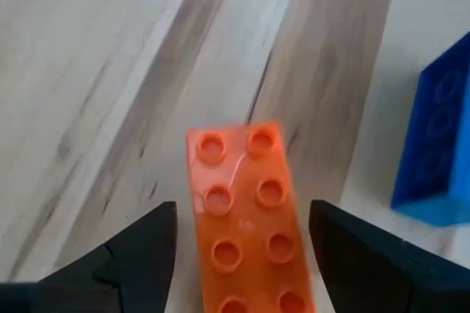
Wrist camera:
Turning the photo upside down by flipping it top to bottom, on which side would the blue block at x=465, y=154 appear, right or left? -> Right
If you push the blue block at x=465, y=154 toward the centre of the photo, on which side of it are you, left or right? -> Right
